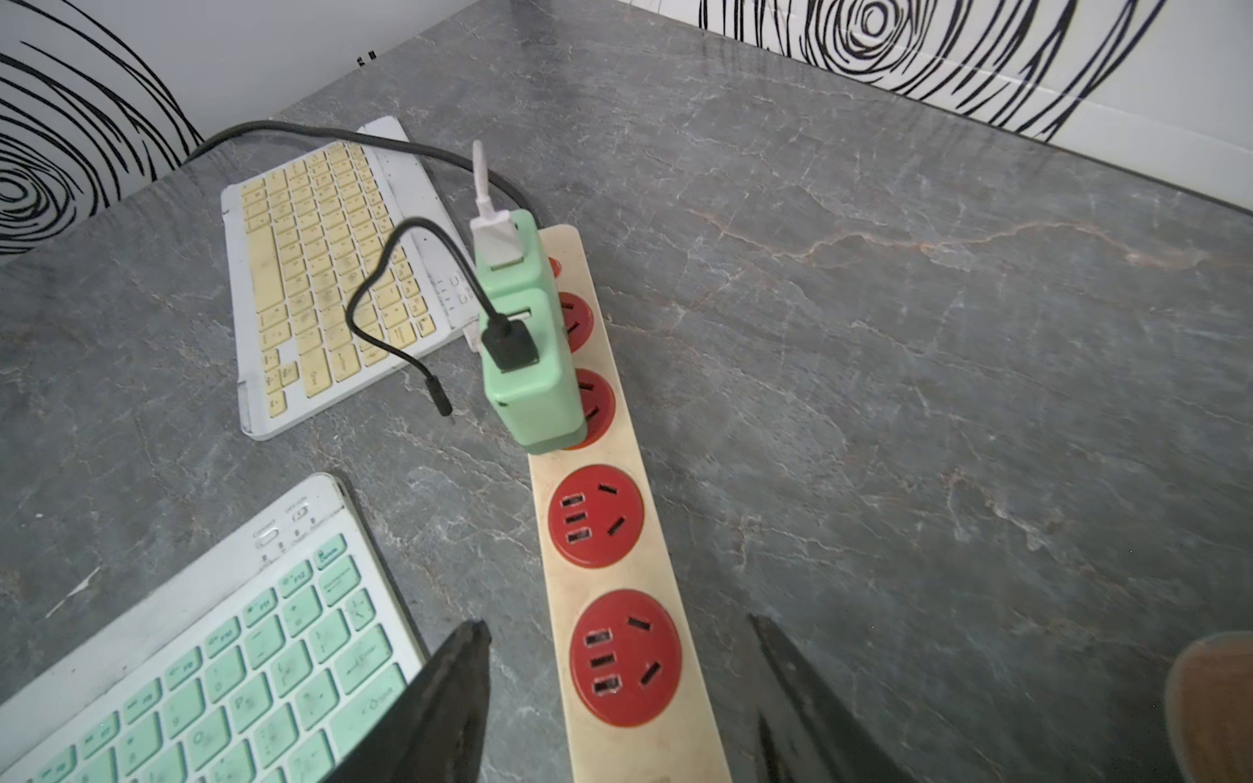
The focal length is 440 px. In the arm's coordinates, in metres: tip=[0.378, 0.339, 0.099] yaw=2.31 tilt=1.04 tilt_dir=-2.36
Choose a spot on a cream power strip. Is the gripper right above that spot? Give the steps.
Cream power strip: at (641, 732)
Where the gripper would land: (630, 658)
Gap right in the image ~ 0.002 m
Gap up in the image ~ -0.018 m
Image right, in the arm's axes = (cos(yaw), sin(yaw)) = (cos(2.31), sin(2.31)) = (-0.674, 0.739)
Image up, in the arm's axes = (-sin(yaw), cos(yaw)) = (-0.739, -0.674)
Move = gap right * image right + gap up * image up = 0.002 * (-0.674, 0.739) + (-0.018) * (-0.739, -0.674) = (0.012, 0.014) m
Goal = tip + move = (0.378, 0.339) + (0.012, 0.014) = (0.390, 0.353) m
Distance to move = sqrt(0.012**2 + 0.014**2) = 0.018 m
Lined up (within 0.02 m)? 0.018 < 0.02, so yes
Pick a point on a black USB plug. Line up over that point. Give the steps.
Black USB plug: at (506, 335)
Where the gripper would land: (630, 658)
Gap right in the image ~ -0.034 m
Gap up in the image ~ 0.076 m
Image right, in the arm's axes = (cos(yaw), sin(yaw)) = (cos(2.31), sin(2.31)) = (-0.674, 0.739)
Image up, in the arm's axes = (-sin(yaw), cos(yaw)) = (-0.739, -0.674)
Move = gap right * image right + gap up * image up = -0.034 * (-0.674, 0.739) + 0.076 * (-0.739, -0.674) = (-0.033, -0.076) m
Goal = tip + move = (0.378, 0.339) + (-0.033, -0.076) = (0.345, 0.263) m
Distance to move = sqrt((-0.033)**2 + (-0.076)**2) = 0.083 m
Lined up to begin with (within 0.02 m)? 0.083 >= 0.02, so no
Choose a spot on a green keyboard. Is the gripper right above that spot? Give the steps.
Green keyboard: at (271, 697)
Where the gripper would land: (630, 658)
Gap right in the image ~ -0.145 m
Gap up in the image ~ -0.011 m
Image right, in the arm's axes = (cos(yaw), sin(yaw)) = (cos(2.31), sin(2.31)) = (-0.674, 0.739)
Image up, in the arm's axes = (-sin(yaw), cos(yaw)) = (-0.739, -0.674)
Move = gap right * image right + gap up * image up = -0.145 * (-0.674, 0.739) + (-0.011) * (-0.739, -0.674) = (0.106, -0.100) m
Goal = tip + move = (0.378, 0.339) + (0.106, -0.100) = (0.484, 0.239) m
Distance to move = sqrt(0.106**2 + (-0.100)**2) = 0.146 m
Lined up (within 0.02 m)? 0.146 >= 0.02, so no
